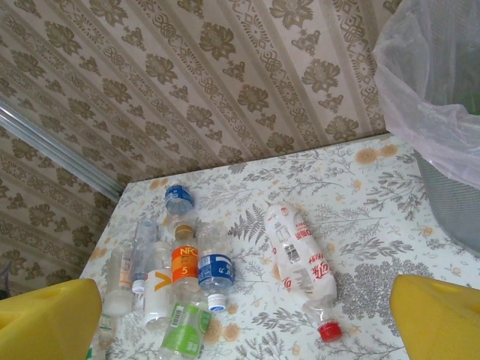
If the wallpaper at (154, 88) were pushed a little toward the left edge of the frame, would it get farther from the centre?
yes
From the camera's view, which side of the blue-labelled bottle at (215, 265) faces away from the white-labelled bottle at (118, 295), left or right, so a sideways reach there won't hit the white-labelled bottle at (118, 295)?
right
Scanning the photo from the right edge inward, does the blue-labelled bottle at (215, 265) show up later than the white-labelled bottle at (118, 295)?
no
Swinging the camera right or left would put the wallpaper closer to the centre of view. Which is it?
left
